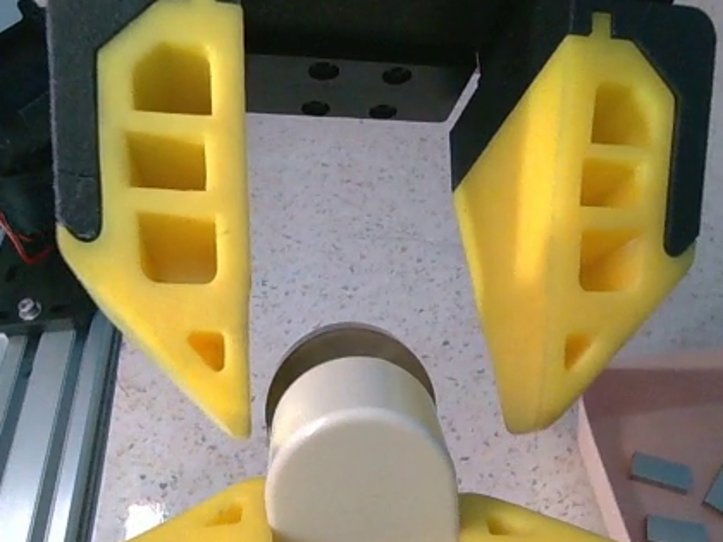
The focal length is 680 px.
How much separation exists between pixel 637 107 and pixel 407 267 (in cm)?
32.7

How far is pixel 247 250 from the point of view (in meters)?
0.096

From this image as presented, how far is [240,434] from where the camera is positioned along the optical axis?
99mm

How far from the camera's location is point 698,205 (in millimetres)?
110

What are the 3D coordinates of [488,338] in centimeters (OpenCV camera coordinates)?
(2.4, 1.3, 12.8)

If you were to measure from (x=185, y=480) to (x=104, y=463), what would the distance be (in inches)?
1.85

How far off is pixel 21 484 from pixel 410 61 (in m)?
0.318

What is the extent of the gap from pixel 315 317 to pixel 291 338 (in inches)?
0.81

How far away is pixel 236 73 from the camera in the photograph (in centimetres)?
9.6

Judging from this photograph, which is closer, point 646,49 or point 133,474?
point 646,49

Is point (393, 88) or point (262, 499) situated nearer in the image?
point (262, 499)

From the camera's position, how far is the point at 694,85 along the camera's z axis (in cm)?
10.8

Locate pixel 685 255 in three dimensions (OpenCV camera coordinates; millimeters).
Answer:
(53, -3, 110)

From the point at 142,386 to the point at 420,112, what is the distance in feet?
0.933

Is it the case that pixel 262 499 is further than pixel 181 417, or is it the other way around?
pixel 181 417

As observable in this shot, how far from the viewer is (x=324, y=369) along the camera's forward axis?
8.5 cm

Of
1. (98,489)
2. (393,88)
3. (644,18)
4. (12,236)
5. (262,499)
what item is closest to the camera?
(262,499)

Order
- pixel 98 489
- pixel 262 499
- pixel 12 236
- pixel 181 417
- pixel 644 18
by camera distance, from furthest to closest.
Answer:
pixel 12 236 → pixel 181 417 → pixel 98 489 → pixel 644 18 → pixel 262 499

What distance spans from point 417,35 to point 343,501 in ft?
0.318

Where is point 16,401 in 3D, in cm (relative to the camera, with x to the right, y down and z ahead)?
(-19.7, 7.5, 38.3)

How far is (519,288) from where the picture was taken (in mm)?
115

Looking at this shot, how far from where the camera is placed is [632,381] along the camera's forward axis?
1.098 feet

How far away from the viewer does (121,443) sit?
1.181ft
